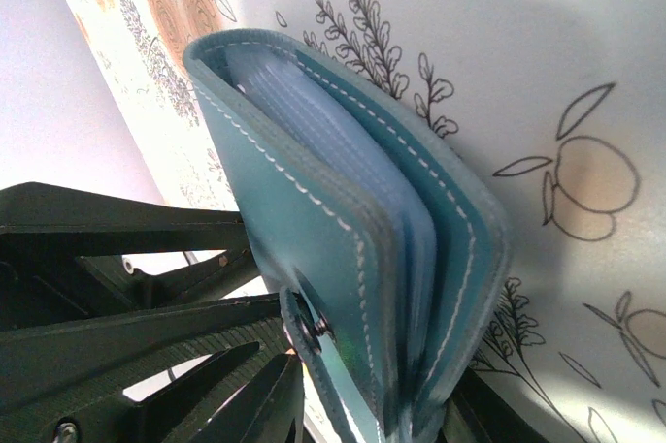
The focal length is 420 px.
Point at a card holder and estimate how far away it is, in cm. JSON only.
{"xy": [334, 247], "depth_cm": 6.3}
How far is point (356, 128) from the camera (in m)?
0.07
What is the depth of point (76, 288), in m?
0.13
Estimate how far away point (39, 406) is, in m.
0.08
